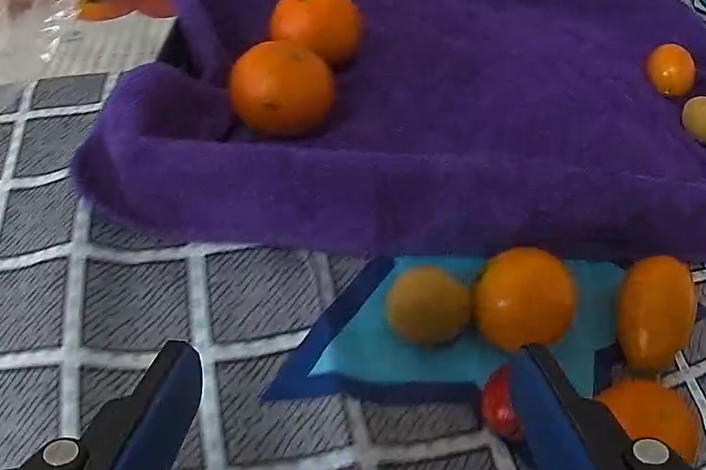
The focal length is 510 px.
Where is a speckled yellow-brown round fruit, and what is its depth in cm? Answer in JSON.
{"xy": [427, 304], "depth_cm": 14.6}
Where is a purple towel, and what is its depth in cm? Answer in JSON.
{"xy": [495, 114], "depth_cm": 22.6}
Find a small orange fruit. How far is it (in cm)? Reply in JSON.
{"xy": [316, 16], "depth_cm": 21.1}
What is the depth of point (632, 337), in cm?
14.8
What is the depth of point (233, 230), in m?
0.166
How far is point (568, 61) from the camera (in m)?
0.267
